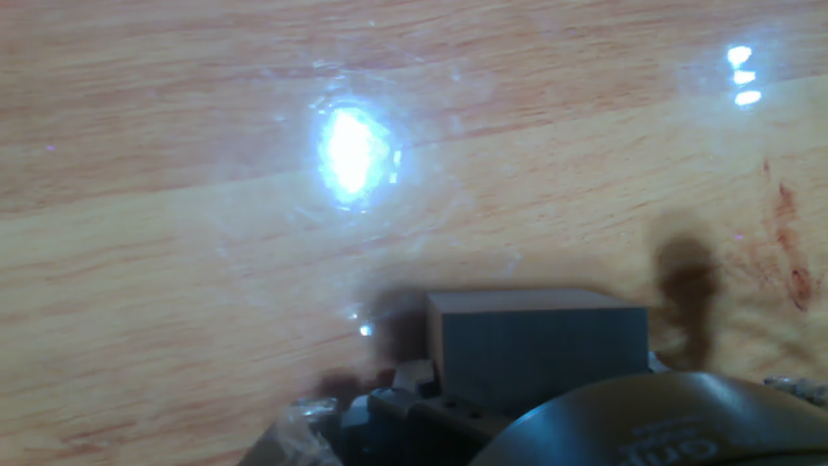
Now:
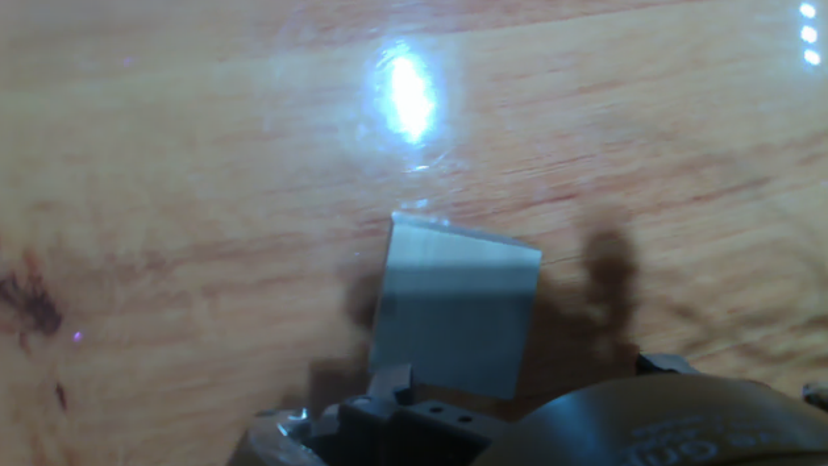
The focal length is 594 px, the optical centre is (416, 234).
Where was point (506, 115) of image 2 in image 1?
[247, 288]
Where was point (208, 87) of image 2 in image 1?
out of view
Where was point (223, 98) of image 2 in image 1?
out of view
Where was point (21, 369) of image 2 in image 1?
out of view
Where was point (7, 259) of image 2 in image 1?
out of view
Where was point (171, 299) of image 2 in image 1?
out of view
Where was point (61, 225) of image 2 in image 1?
out of view
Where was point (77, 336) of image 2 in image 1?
out of view
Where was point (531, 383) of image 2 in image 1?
out of view
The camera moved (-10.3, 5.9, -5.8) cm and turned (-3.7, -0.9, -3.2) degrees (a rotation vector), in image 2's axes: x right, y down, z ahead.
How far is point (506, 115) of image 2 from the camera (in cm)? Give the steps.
Same point in image 1: (247, 288)
Lens distortion: small
With the camera's turn undone = (247, 288) rotated by (3.7, 0.9, 3.2) degrees = (256, 240)
Parallax in x = 256 − 506 = -250 px
Pixels from centre = 256 − 416 = -160 px
Depth = (focal length × move right − pixels from centre × move ahead) / parallax = (594 × (-10.3) − (-160) × (-5.8)) / (-250) = (-6118.2 − 928) / (-250) = -7046.2 / (-250) = 28.2 cm
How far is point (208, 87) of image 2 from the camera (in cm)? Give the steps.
Same point in image 1: out of view, so can't triangulate
Estimated depth ≈ 27.4 cm
